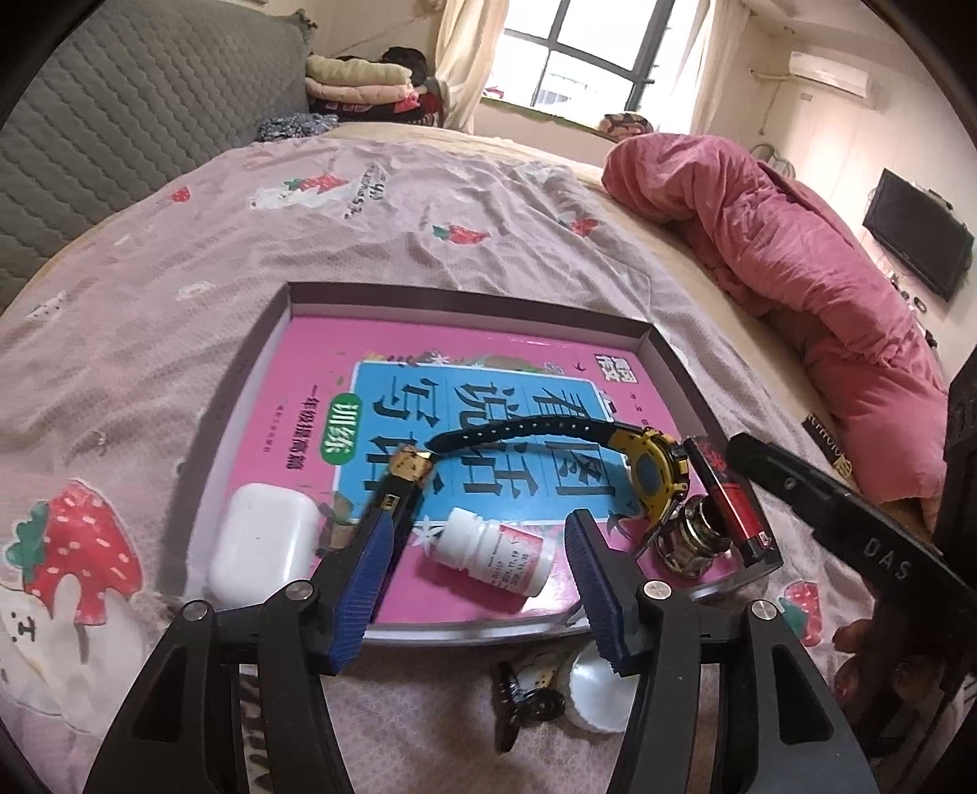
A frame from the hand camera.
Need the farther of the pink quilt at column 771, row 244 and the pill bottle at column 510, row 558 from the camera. The pink quilt
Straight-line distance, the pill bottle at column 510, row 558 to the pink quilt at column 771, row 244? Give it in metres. Around 0.713 m
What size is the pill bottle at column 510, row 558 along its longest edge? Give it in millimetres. Around 45 mm
